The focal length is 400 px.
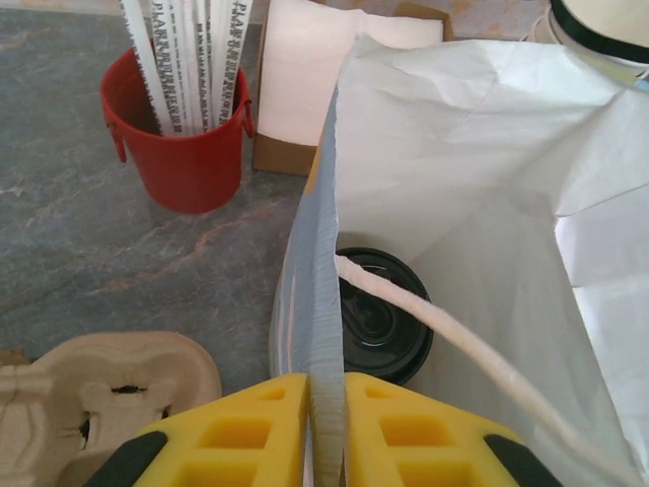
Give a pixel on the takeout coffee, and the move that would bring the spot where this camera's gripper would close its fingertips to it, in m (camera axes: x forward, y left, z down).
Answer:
[379, 322], offset (0.139, -0.034, 0.011)

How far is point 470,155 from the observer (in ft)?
0.61

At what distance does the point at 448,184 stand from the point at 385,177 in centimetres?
3.4

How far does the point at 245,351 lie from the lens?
33.4cm

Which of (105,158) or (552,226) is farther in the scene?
(105,158)

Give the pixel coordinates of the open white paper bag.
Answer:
(477,152)

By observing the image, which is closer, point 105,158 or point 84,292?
point 84,292

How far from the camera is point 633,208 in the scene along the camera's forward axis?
161 millimetres

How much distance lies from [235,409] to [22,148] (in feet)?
1.32

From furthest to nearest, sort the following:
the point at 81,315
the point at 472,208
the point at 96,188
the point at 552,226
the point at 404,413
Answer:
1. the point at 96,188
2. the point at 81,315
3. the point at 472,208
4. the point at 552,226
5. the point at 404,413

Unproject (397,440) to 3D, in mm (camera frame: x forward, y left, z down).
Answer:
(71, -14, 35)

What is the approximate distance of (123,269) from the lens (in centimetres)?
33.9

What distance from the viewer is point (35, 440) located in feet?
0.67

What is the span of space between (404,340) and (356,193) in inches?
3.54

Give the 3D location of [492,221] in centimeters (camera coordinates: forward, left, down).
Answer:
(22.1, -9.6, -1.3)

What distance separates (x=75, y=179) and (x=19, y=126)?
77mm

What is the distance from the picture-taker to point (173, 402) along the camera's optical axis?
258 millimetres

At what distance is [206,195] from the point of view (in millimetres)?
348

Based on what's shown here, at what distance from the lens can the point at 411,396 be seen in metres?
0.08
